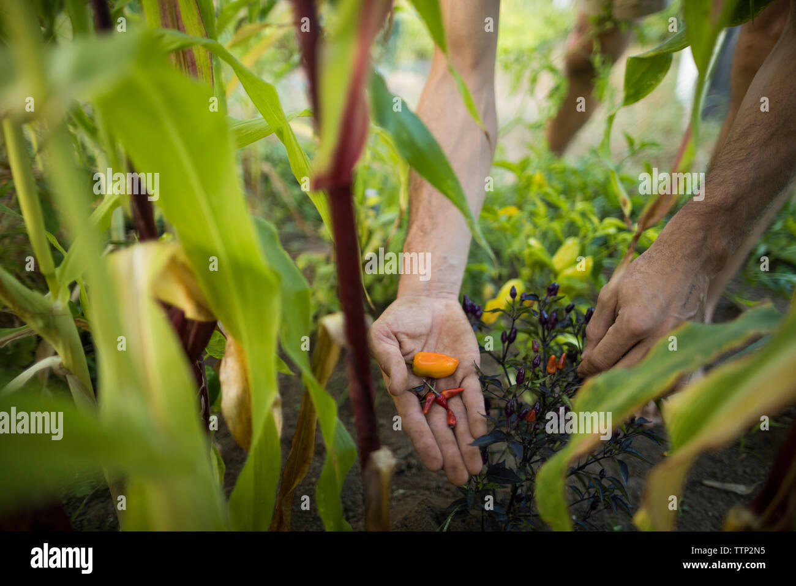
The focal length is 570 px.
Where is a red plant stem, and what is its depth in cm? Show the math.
Location: (355, 320)
Endpoints: (341, 187), (365, 466)
Size in the image = √((365 - 341)² + (466 - 187)²) = 280 px
Physical size ≈ 16.6 cm
Depth = focal length · physical size / size in the image = 570 · 16.6 / 280 = 33.8 cm
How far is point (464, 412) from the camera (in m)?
0.55
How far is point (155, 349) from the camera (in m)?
0.31
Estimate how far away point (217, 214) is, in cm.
34.1
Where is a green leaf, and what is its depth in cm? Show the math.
Location: (207, 238)
Endpoints: (148, 39), (267, 525)
Size in the image = √((267 - 148)² + (525 - 39)²) = 500 px
Physical size ≈ 29.8 cm
Depth = focal length · physical size / size in the image = 570 · 29.8 / 500 = 34.0 cm
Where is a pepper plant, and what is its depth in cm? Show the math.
Location: (527, 416)
Endpoints: (525, 292), (544, 524)
Size in the image = √((544 - 525)² + (524 - 292)²) = 233 px
Physical size ≈ 21.3 cm
Depth = focal length · physical size / size in the image = 570 · 21.3 / 233 = 52.1 cm
